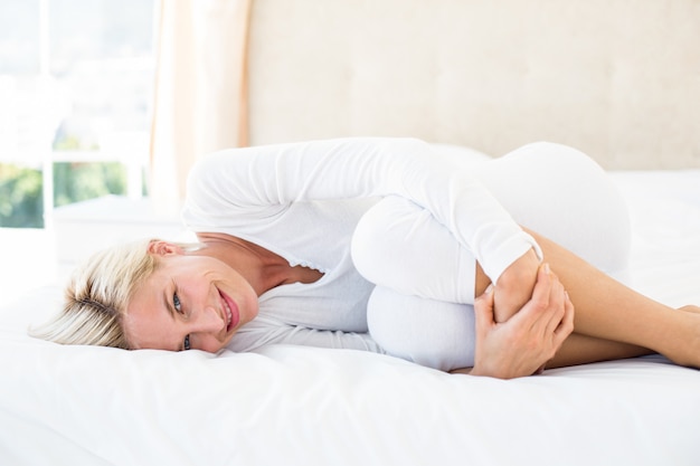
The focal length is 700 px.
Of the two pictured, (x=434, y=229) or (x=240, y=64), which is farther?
(x=240, y=64)

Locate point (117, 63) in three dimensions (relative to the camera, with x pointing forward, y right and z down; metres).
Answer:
(3.87, -1.28, -0.94)

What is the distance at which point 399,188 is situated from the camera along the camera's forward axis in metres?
1.11

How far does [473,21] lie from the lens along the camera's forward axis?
2658 millimetres

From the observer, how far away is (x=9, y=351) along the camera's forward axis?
3.47 ft

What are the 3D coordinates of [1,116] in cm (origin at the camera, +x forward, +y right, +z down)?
(405, -201, -67)

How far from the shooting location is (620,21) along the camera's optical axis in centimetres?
255

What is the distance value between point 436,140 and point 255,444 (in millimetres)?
2030

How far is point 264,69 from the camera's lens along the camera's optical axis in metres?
2.85

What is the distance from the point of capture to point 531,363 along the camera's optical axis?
101cm

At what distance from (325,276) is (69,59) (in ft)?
10.3

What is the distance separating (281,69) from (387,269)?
1.95m

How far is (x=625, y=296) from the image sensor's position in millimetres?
1048

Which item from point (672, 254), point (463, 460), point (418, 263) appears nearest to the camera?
point (463, 460)

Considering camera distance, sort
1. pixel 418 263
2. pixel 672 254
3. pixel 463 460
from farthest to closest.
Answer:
pixel 672 254 > pixel 418 263 > pixel 463 460

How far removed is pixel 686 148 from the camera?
2.59m

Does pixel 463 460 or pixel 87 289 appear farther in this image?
pixel 87 289

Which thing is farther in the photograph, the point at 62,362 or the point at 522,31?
the point at 522,31

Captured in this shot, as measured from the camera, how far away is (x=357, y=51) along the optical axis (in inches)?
109

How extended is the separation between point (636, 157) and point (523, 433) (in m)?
2.01

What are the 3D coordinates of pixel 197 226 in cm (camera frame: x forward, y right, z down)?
(139, -30, -1)

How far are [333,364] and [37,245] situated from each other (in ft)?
10.6

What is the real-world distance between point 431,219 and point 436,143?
176 cm
